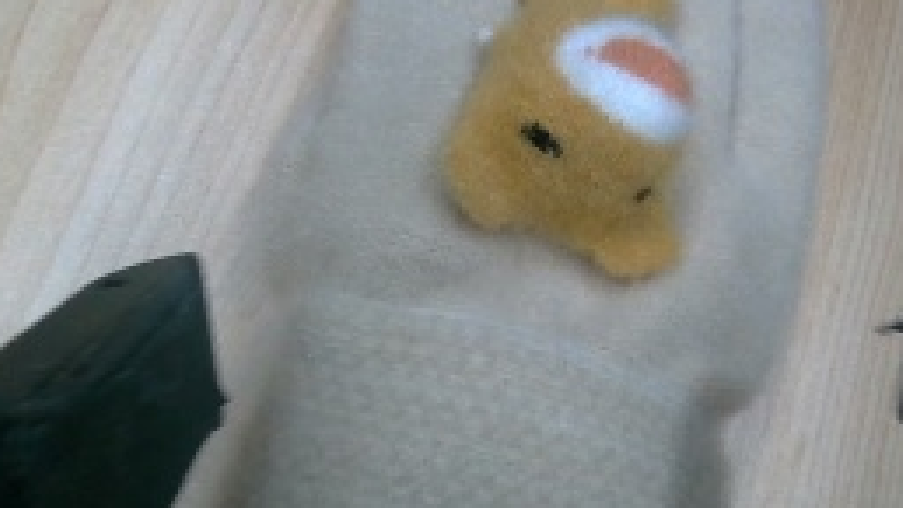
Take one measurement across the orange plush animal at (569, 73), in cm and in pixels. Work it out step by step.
Physical size: about 3.1 cm
Endpoints: (479, 67), (689, 82)
Apparent size = sqrt((689 - 479)^2 + (82 - 67)^2) = 211 px
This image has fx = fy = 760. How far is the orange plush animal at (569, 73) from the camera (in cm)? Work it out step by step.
Distance from the camera = focal length * physical size / apparent size = 760 * 3.1 / 211 = 11.2 cm
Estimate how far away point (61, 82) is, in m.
0.153
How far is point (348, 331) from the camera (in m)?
0.109
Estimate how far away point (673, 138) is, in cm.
10.7
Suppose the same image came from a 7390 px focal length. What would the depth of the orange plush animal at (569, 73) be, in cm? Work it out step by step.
Distance from the camera = focal length * physical size / apparent size = 7390 * 3.1 / 211 = 108.6 cm
